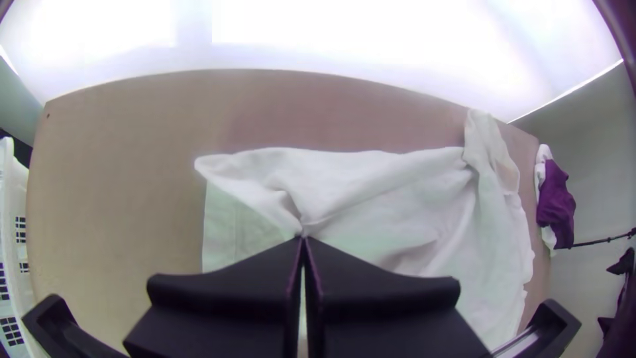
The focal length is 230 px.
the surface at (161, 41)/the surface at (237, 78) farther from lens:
The surface at (161, 41).
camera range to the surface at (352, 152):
23.0 cm.
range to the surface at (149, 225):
16.9 cm.
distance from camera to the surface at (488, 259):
22.9 cm.
